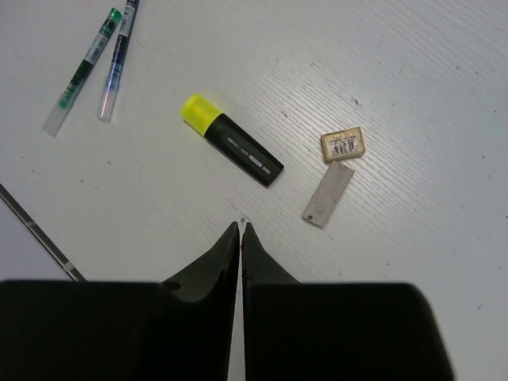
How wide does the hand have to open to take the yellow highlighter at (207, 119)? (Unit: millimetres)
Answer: 26mm.
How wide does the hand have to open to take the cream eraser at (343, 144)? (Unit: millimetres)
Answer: 32mm.
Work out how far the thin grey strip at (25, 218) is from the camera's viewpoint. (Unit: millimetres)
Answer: 320mm.
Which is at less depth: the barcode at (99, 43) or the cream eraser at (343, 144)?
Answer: The cream eraser.
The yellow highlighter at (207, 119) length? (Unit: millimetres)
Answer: 104mm.
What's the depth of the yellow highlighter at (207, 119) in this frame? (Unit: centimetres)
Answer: 27.3cm.
